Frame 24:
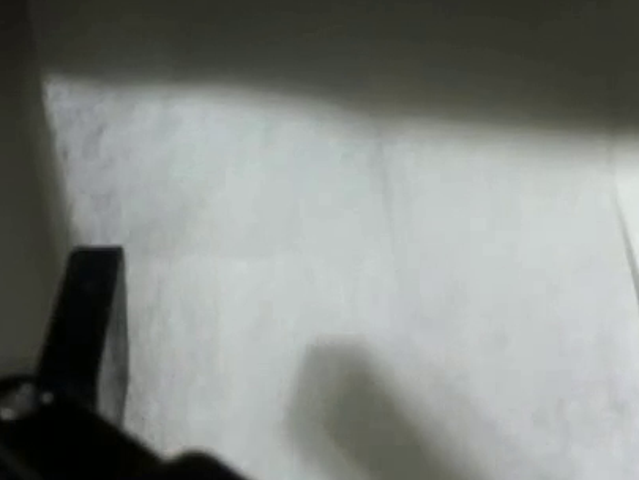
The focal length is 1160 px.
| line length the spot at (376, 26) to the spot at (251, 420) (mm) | 74 |
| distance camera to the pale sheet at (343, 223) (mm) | 210 |
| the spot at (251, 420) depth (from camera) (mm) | 213 |
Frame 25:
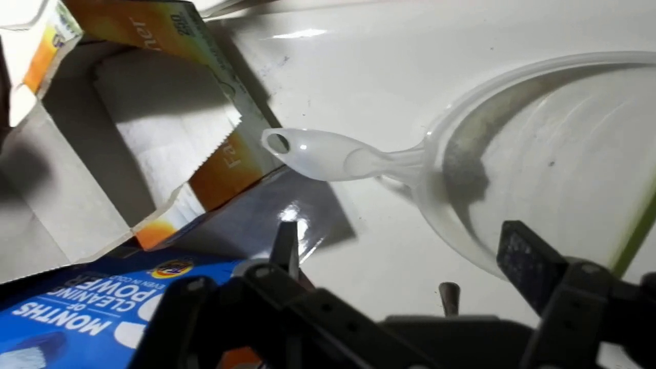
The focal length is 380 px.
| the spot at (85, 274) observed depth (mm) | 444 |
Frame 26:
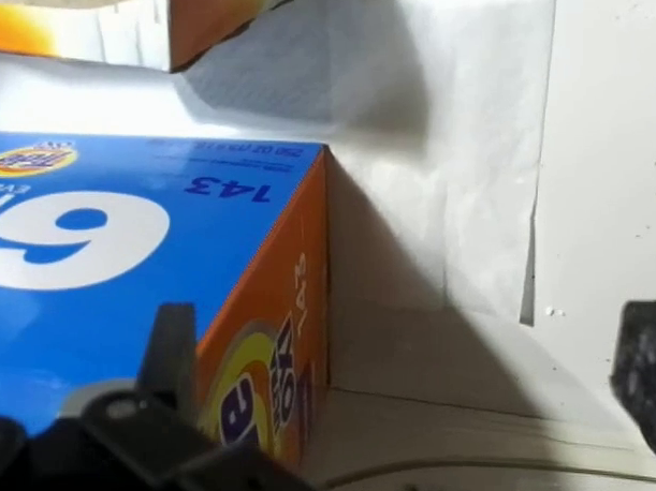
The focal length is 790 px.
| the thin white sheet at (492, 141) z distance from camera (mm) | 381 |
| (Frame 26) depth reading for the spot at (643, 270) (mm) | 395 |
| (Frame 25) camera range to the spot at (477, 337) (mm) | 90 |
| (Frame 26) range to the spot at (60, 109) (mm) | 427 |
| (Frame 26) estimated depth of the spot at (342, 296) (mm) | 441 |
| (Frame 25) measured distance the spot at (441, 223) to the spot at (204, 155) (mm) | 243 |
